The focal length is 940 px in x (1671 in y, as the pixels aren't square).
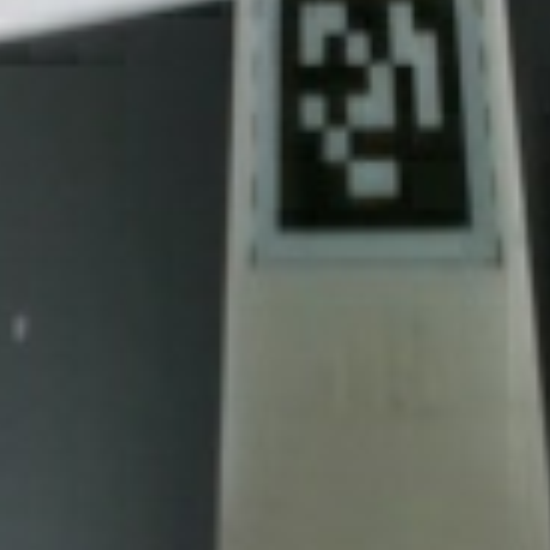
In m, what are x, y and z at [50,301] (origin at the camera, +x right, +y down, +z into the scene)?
(-0.082, 0.005, 0.353)

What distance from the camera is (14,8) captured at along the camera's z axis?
0.247 m

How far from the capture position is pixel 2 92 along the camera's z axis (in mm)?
307

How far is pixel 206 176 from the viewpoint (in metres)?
0.316

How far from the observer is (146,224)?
329 mm

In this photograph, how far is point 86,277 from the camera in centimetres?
34.5

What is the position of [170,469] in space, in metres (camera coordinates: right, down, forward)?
(-0.043, 0.045, 0.397)

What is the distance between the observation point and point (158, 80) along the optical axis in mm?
299

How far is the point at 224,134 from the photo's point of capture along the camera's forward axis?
1.005ft

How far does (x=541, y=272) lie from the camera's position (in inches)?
12.78

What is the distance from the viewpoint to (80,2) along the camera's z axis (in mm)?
245
